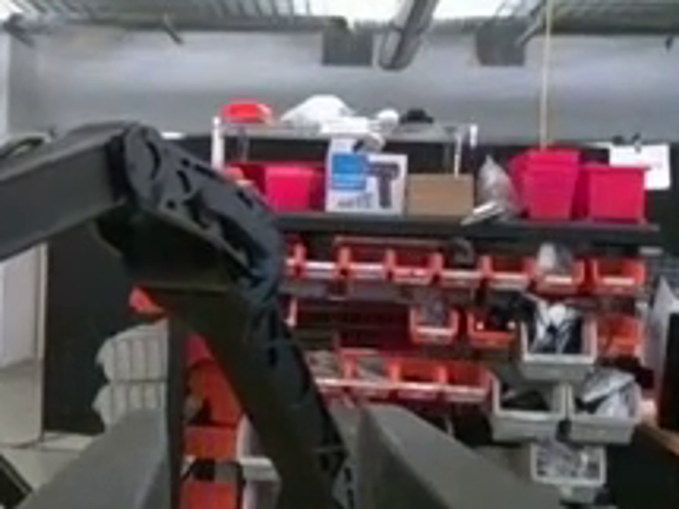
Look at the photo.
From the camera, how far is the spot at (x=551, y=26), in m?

4.98 metres

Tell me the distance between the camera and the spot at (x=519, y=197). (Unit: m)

2.38 metres

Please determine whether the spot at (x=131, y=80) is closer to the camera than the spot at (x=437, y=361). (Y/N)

N

